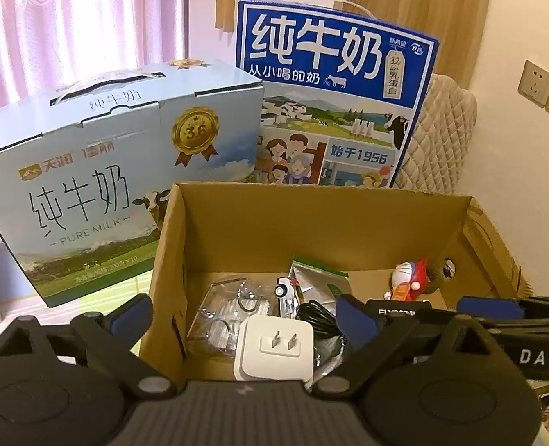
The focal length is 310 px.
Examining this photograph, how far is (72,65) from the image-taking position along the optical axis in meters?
0.819

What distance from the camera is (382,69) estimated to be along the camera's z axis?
0.292 m

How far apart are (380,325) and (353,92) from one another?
286 mm

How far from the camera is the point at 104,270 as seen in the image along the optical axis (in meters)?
0.287

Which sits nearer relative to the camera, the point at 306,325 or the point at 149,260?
the point at 306,325

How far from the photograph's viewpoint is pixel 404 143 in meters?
0.351

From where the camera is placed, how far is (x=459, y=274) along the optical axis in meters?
0.325

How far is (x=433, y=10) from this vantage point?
41.4cm

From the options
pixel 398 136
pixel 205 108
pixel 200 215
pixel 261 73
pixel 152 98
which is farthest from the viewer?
pixel 398 136

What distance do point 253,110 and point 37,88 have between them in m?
1.031

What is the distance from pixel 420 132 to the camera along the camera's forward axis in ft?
1.721

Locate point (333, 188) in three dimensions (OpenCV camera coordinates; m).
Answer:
(0.054, -0.031, 0.275)

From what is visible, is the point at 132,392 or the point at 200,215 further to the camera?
the point at 200,215

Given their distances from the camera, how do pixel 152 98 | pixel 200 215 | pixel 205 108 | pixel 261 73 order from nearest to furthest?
pixel 152 98 < pixel 205 108 < pixel 200 215 < pixel 261 73

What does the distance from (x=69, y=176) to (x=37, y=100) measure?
10.0 centimetres

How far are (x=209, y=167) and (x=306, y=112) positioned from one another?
13.3 centimetres

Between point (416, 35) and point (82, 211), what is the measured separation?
0.379 meters

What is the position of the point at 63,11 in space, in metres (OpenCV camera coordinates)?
(-0.701, -0.739, 0.666)

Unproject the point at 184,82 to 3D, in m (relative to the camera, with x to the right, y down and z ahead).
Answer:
(-0.079, -0.127, 0.246)

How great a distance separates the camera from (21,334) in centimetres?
6.5

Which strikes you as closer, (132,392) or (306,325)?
(132,392)

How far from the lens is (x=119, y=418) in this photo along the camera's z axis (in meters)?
0.044

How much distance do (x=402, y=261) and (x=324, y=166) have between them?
6.23 inches
